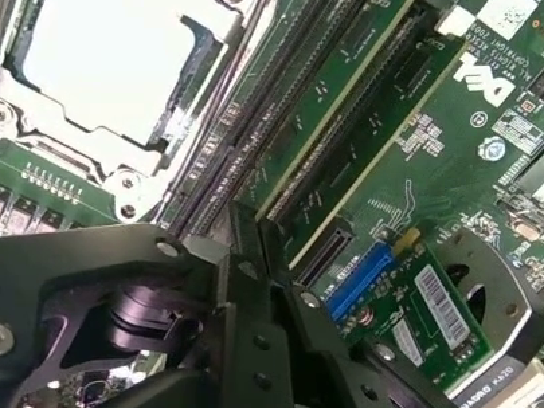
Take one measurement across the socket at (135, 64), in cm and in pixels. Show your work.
True span: about 7.3 cm
Endpoints: (0, 19), (231, 96)
Span in the image = sqrt((231 - 0)^2 + (96 - 19)^2) = 243 px
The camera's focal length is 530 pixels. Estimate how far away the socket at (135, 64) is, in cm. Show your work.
Distance = focal length * true span / span in the image = 530 * 7.3 / 243 = 15.9 cm
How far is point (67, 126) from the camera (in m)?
0.17
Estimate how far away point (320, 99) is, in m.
0.16
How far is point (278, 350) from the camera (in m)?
0.10
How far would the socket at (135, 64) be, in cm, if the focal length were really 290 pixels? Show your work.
Distance = focal length * true span / span in the image = 290 * 7.3 / 243 = 8.7 cm
